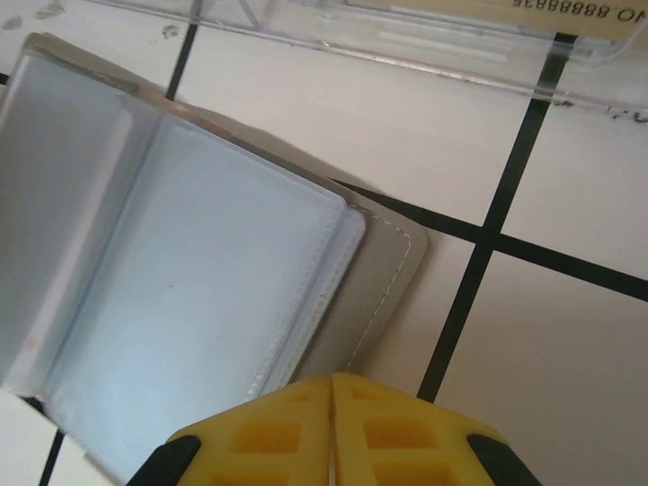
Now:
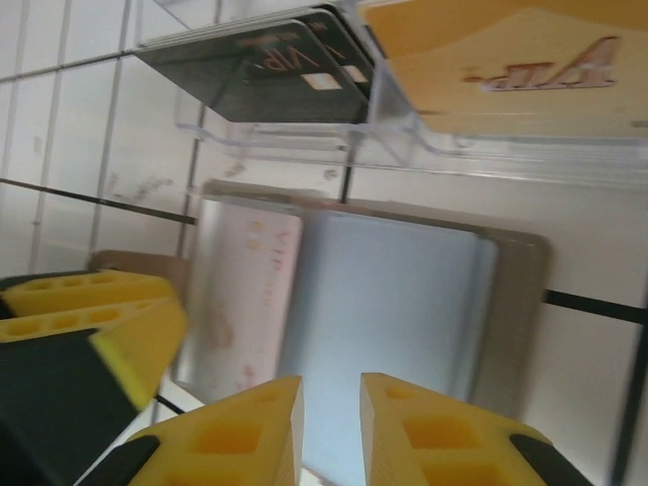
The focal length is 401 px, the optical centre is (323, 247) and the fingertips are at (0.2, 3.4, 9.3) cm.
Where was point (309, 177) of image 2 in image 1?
[143, 36]
